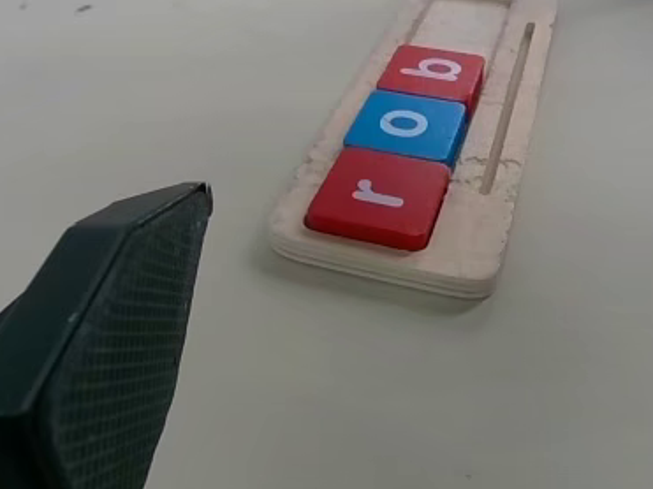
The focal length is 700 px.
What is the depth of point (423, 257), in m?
0.180
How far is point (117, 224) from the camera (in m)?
0.076
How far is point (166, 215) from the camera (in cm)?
8.4
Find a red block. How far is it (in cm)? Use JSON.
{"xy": [381, 199], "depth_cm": 19.0}
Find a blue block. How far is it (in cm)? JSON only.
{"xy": [407, 125], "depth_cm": 21.7}
